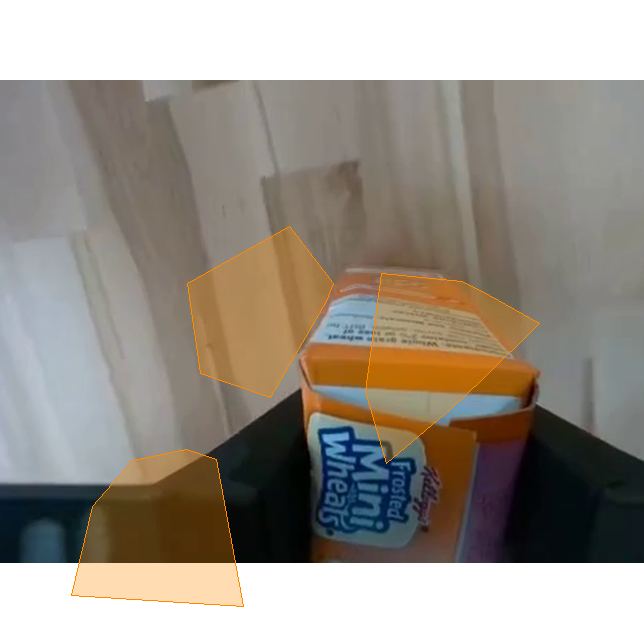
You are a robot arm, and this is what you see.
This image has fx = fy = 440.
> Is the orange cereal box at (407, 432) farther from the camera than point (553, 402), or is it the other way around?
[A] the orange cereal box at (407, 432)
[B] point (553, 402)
B
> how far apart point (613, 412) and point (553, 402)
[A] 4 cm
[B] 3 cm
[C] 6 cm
B
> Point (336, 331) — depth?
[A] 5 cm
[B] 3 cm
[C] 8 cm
C
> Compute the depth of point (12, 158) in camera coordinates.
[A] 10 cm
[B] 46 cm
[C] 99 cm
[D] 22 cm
D
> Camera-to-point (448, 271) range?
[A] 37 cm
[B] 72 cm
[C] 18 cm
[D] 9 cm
C
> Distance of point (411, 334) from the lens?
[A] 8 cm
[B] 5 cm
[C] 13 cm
A
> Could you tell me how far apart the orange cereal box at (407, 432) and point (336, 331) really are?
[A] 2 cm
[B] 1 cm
A
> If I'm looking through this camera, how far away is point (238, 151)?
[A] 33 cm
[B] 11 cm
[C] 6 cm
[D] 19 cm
D
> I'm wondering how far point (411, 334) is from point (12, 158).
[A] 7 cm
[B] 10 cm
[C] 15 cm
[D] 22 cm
D
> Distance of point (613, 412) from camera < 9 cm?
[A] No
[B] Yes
A
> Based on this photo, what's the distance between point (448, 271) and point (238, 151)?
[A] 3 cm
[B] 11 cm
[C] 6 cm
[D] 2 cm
B
